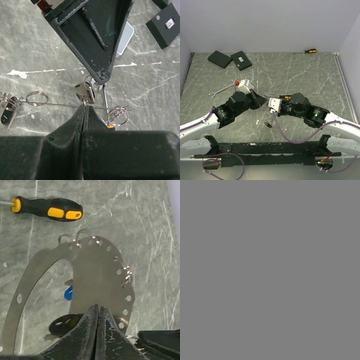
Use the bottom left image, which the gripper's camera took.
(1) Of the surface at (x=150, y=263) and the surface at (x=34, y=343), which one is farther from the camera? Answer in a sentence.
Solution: It would be the surface at (x=150, y=263).
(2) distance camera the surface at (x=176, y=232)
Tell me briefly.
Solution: 66.1cm.
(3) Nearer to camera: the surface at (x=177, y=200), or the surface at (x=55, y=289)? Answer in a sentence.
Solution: It looks like the surface at (x=55, y=289) is nearer.
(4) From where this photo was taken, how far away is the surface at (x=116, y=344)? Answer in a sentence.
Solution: I'd say 8.8cm.
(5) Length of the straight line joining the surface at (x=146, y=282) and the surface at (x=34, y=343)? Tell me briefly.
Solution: Roughly 28.3cm.
